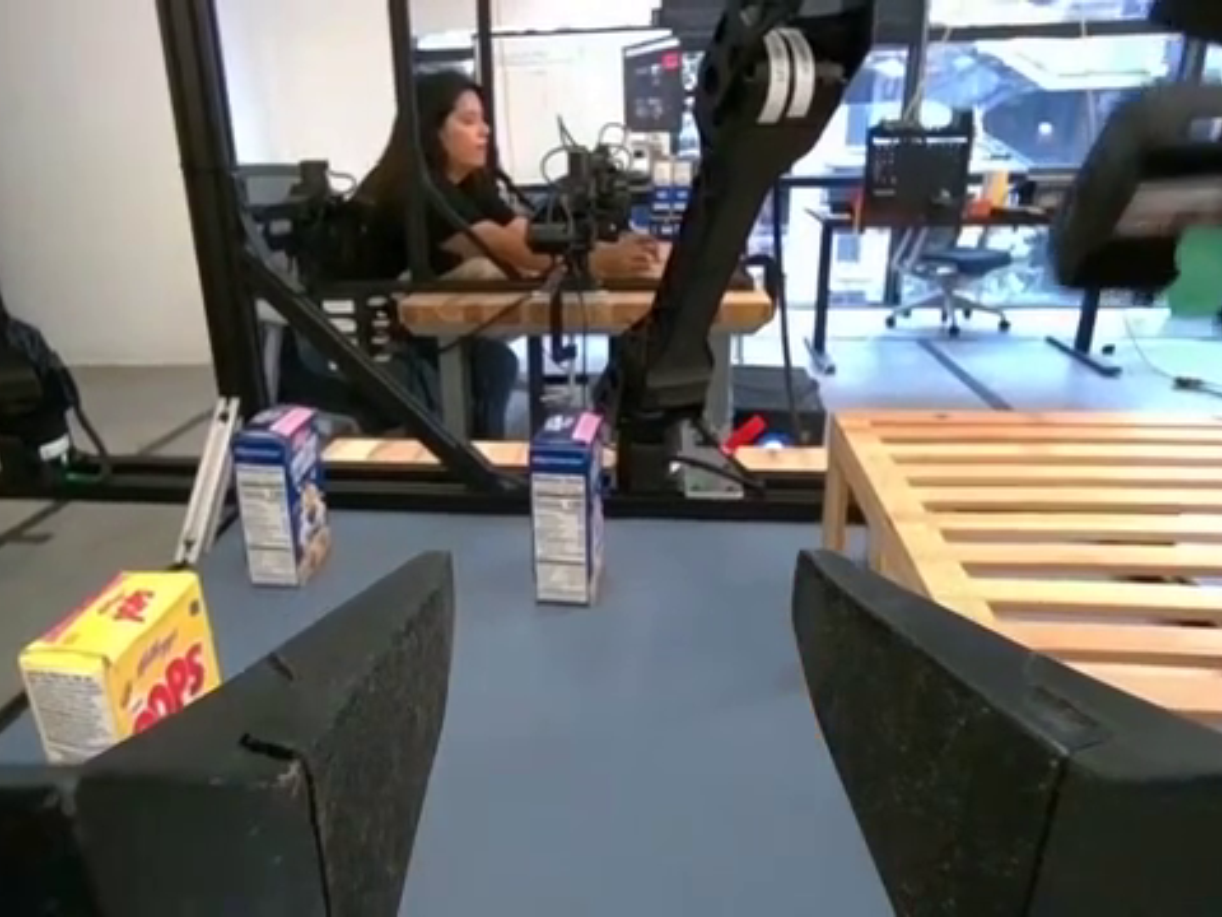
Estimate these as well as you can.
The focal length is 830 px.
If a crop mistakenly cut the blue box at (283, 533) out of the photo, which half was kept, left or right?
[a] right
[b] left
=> a
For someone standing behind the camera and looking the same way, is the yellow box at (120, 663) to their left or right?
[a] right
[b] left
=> b
